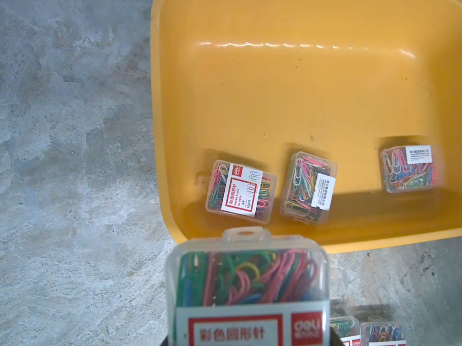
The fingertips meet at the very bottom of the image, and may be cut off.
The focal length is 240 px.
### Relative to the gripper's current aim, how far over and up or down is the storage box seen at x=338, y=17 in cm? A rough figure will do.
right by 10, then up by 14

### Project the fingertip-to-storage box vector onto the approach axis: how long is it in cm? A rough figure will do. Just the number.
27

